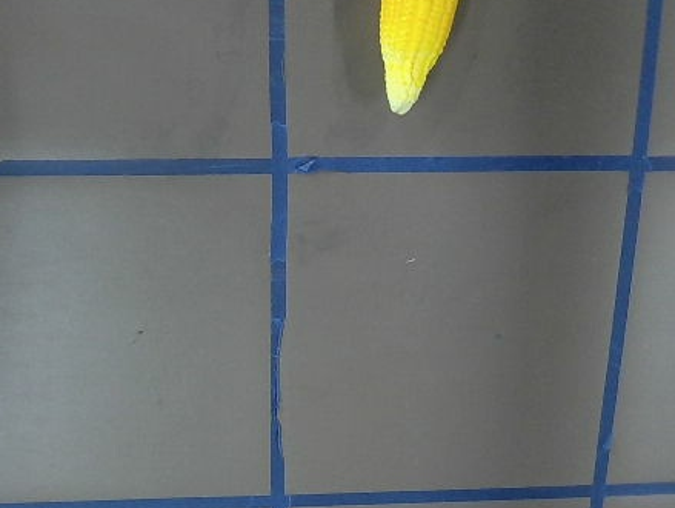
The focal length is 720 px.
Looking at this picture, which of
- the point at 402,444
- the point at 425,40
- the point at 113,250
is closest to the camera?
the point at 425,40

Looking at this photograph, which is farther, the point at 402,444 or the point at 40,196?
the point at 402,444

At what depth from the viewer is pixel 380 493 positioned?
52.0cm

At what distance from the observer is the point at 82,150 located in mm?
447

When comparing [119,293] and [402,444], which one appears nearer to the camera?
[119,293]

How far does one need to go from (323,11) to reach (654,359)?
1.094 ft

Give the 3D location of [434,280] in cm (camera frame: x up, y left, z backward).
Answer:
(-1.9, -6.6, -49.3)

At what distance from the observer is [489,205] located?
1.601 feet

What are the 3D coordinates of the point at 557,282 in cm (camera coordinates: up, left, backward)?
(-2.0, -15.1, -50.5)

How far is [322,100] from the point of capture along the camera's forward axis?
0.46 m

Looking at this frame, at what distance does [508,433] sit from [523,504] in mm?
60

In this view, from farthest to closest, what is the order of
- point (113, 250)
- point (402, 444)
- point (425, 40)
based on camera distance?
1. point (402, 444)
2. point (113, 250)
3. point (425, 40)

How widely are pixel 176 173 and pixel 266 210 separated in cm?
6.3

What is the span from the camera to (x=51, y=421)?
479mm

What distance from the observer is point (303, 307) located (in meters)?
0.48

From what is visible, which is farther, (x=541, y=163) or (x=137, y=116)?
(x=541, y=163)

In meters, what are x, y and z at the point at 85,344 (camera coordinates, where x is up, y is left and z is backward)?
(-0.061, 0.170, -0.471)

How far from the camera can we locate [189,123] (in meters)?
0.45

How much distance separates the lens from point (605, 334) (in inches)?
20.35

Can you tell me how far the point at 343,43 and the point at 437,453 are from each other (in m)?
0.29

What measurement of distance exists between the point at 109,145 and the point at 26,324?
0.13 meters

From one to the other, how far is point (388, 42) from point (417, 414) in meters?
0.25

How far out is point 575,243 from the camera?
50.1cm
